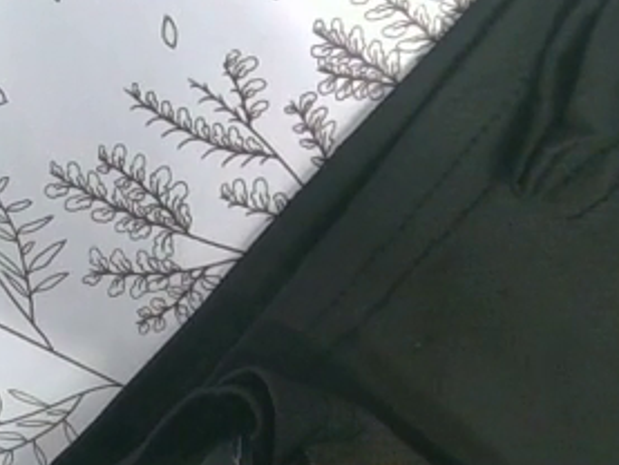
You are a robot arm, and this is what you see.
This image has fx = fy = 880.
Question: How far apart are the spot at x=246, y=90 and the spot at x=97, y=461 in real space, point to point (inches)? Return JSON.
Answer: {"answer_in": 3.0}

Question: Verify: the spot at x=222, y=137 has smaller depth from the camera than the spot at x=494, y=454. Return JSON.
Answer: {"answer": true}

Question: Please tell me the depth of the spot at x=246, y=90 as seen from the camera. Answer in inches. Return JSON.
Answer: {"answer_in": 5.7}

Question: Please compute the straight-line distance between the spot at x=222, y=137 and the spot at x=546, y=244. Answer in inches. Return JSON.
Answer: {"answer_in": 2.6}

